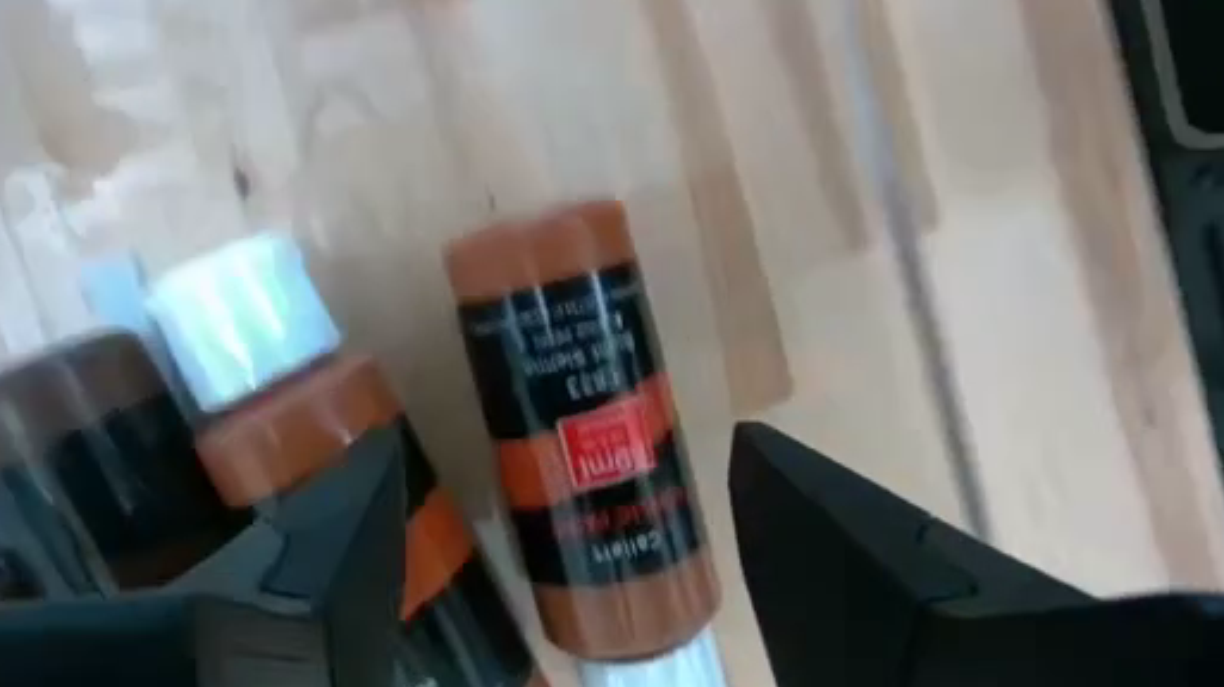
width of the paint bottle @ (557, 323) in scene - 0.030 m.
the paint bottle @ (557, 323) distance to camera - 0.122 m.
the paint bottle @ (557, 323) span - 0.073 m.
